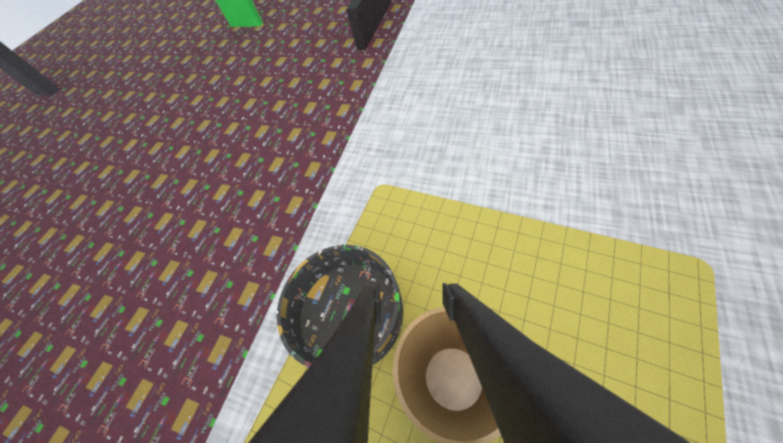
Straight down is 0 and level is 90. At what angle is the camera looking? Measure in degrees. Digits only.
32
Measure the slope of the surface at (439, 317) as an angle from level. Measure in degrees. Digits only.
82
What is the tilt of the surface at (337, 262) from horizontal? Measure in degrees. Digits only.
86
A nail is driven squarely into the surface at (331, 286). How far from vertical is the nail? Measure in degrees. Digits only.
0
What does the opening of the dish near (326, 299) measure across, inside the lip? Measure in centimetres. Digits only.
10
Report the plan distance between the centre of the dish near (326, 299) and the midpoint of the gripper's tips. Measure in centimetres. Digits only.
8
